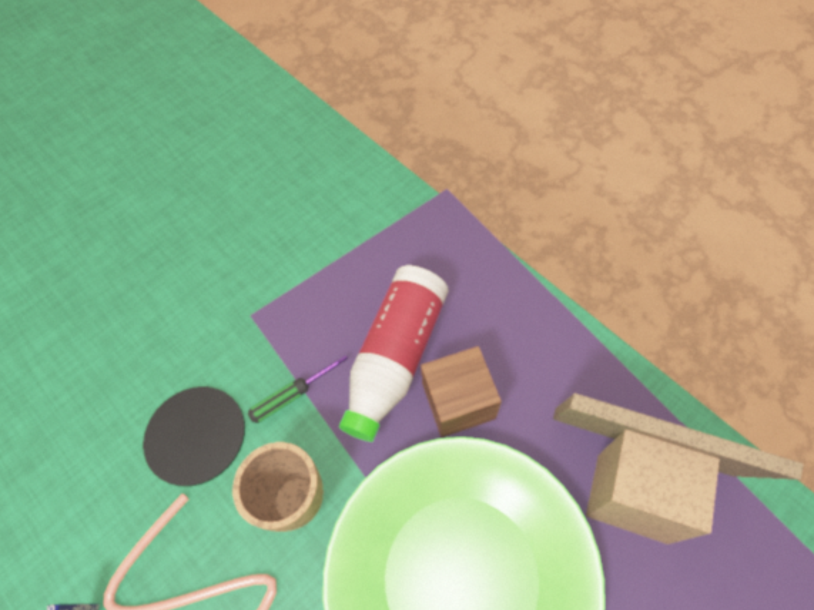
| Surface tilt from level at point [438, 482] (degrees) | 23° |
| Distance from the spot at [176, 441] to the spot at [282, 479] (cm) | 10.1 cm |
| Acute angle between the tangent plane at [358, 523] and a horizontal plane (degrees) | 27° |
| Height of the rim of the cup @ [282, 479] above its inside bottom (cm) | 6.9 cm |
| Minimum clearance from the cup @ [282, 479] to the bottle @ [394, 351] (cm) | 3.6 cm |
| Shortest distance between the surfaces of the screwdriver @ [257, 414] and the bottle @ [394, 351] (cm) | 1.6 cm |
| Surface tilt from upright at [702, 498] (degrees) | 90° |
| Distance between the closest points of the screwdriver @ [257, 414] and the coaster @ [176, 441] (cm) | 0.6 cm |
